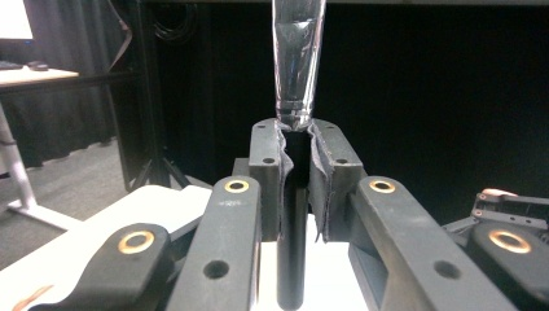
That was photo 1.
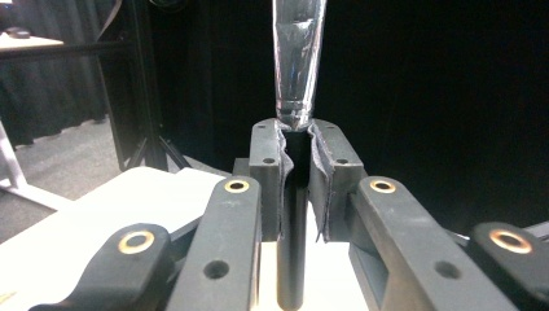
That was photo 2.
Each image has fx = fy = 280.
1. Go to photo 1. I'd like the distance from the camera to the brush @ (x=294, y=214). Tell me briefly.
10.2 centimetres from the camera.
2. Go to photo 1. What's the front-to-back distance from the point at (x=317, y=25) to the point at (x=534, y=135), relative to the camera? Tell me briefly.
76.8 centimetres farther.
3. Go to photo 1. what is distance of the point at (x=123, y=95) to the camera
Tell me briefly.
The point at (x=123, y=95) sits about 123.2 centimetres away.
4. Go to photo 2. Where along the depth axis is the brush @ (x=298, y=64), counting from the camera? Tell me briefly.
Close to 8.8 centimetres.
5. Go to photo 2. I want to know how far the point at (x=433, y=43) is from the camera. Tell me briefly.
About 82.8 centimetres.
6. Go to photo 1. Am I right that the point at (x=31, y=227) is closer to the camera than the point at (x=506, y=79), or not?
No
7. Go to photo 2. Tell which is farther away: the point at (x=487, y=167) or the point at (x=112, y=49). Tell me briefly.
The point at (x=112, y=49), I'd say.
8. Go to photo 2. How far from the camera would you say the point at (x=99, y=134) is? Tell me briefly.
Around 211.9 centimetres.
